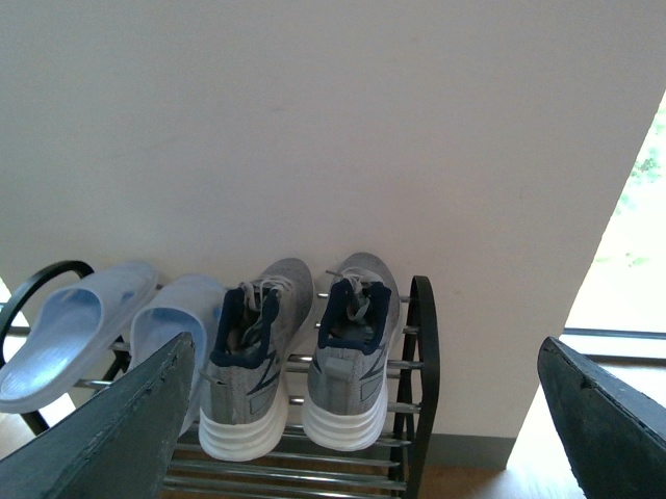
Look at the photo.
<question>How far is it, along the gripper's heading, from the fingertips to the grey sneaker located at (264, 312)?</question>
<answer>Still 24 centimeters.</answer>
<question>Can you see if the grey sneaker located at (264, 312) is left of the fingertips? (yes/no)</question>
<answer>yes</answer>
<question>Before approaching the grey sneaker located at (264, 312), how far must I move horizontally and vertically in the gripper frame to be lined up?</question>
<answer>Move the gripper 7 centimeters to the left and 18 centimeters down.</answer>
